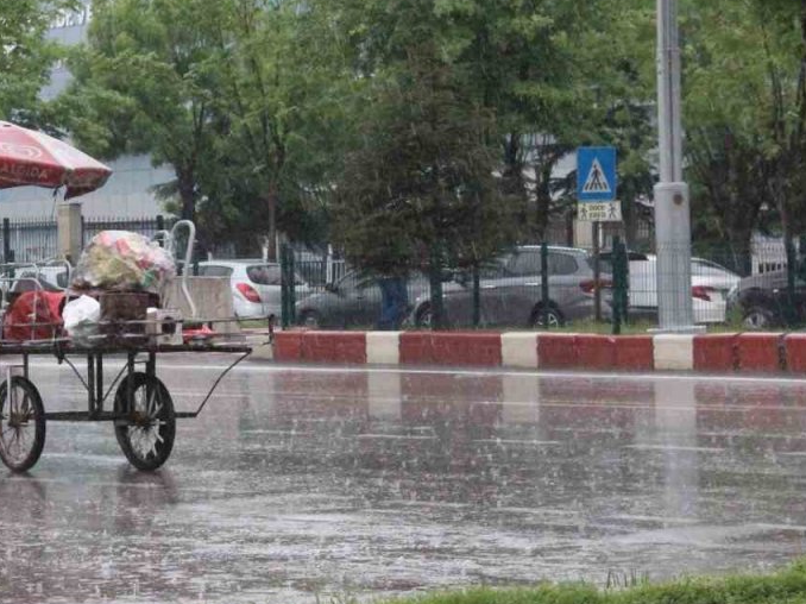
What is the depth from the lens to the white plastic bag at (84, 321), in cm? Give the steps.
Edge pixels: (83, 293), (83, 343)
Physical size parallel to the image plane ≈ 31.9 cm
Apparent size = 343 - 293 = 50 px
Focal length ≈ 1980 px
Depth = focal length × physical size / apparent size = 1980 × 31.9 / 50 = 1263.2 cm
